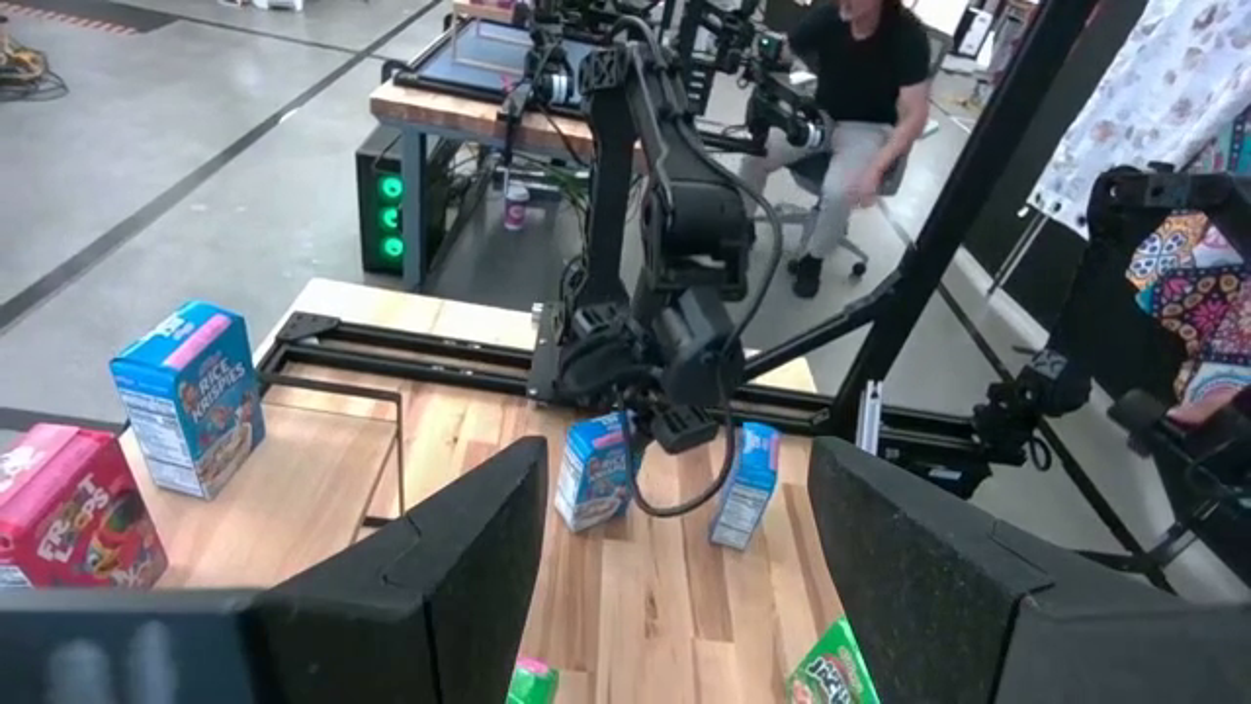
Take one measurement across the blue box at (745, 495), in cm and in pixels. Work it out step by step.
Actual span ~ 13.7 cm
Edge pixels: (731, 545), (766, 427)
Span in pixels = sqrt((766 - 731)**2 + (545 - 427)**2) = 123 px
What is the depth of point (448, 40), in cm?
212.3
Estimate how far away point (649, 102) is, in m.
0.534
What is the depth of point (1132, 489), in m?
2.326
